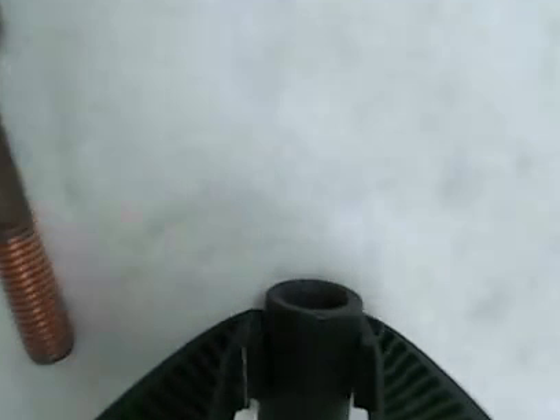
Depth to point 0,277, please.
The depth is 13.8cm.

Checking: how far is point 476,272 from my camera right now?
Roughly 12.8cm from the viewpoint.

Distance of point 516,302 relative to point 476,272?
Approximately 1.1cm.

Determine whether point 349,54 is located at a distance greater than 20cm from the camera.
Nope.

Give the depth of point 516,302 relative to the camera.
It's 12.9cm away.

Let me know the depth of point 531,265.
Its depth is about 12.6cm.

